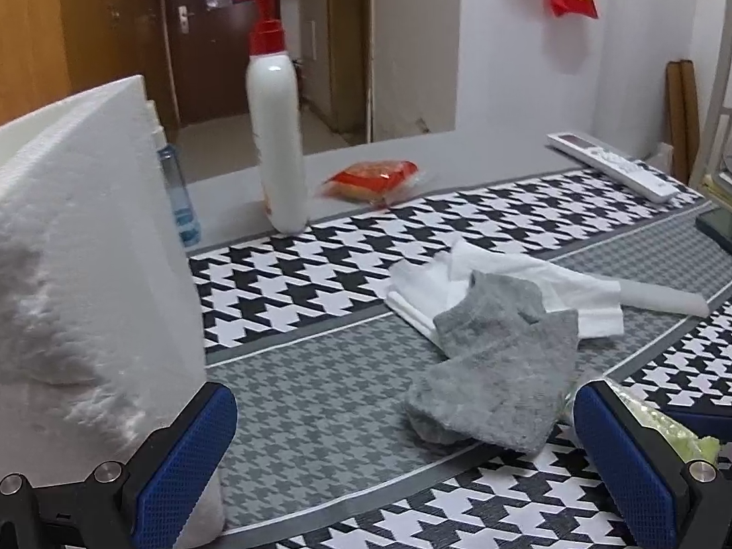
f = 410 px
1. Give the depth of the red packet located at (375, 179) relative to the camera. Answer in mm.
about 364 mm
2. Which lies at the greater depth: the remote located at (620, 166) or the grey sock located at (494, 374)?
the remote
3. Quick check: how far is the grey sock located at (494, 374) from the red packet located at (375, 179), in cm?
about 22.7 cm
